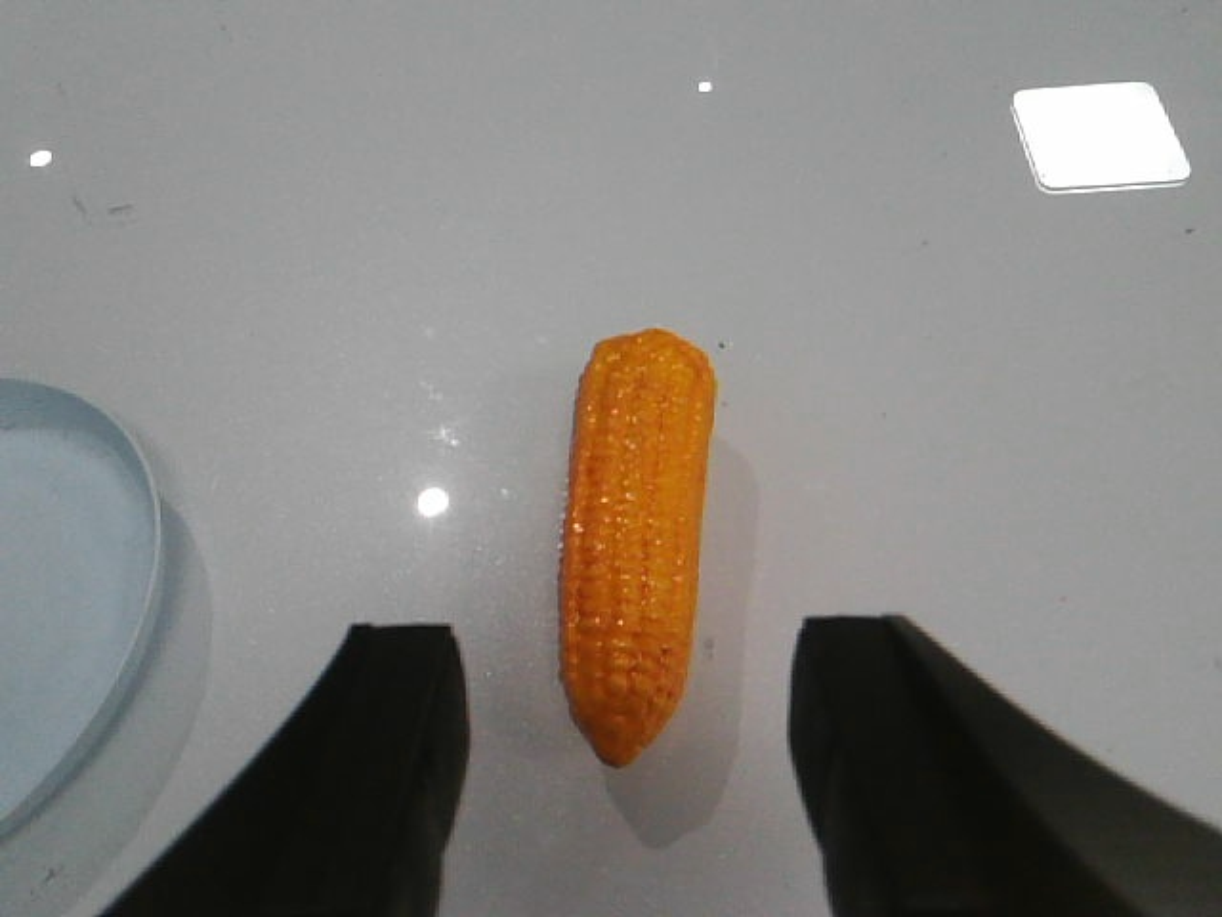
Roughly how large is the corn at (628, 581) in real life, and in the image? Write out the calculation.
Real span ~ 13.5 cm
Endpoints: (611, 765), (652, 329)
Span in pixels = sqrt((652 - 611)**2 + (765 - 329)**2) = 438 px
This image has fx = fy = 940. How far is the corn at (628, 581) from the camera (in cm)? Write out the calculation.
Distance = focal length * real span / span in pixels = 940 * 13.5 / 438 = 29.0 cm
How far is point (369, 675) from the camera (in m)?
0.10
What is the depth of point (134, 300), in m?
0.40
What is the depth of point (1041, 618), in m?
0.29
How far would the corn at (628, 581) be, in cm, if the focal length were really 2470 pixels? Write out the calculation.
Distance = focal length * real span / span in pixels = 2470 * 13.5 / 438 = 76.1 cm
